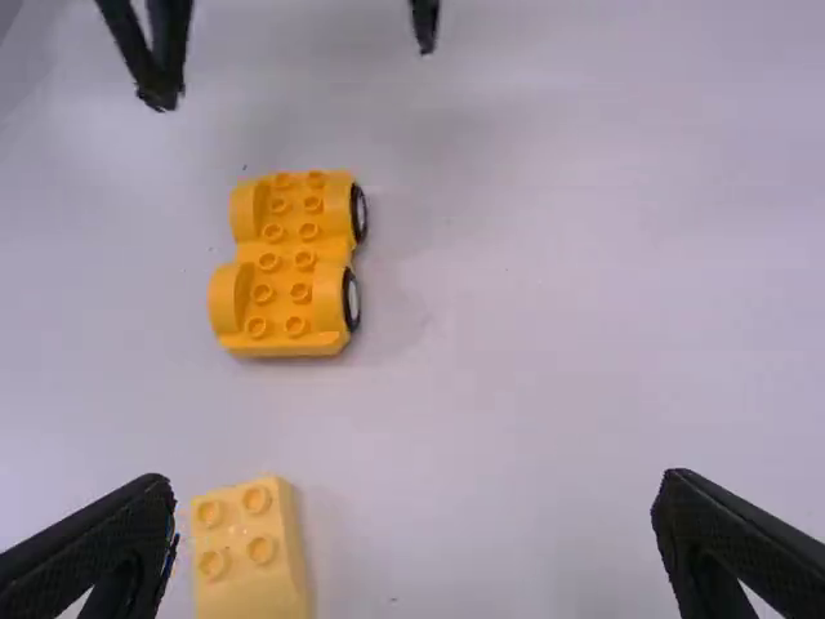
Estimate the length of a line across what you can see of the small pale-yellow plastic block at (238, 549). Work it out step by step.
Actual size ~ 3.4 cm
Opposite edges: (195, 552), (301, 547)
Apparent size = sqrt((301 - 195)**2 + (552 - 547)**2) = 106 px
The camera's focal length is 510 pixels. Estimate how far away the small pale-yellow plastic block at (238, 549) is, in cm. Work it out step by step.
Depth = focal length * actual size / apparent size = 510 * 3.4 / 106 = 16.4 cm
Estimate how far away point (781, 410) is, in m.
0.19
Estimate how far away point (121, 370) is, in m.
0.22
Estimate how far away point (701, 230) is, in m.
0.23
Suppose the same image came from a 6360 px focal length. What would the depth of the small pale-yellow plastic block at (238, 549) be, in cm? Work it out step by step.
Depth = focal length * actual size / apparent size = 6360 * 3.4 / 106 = 204.0 cm
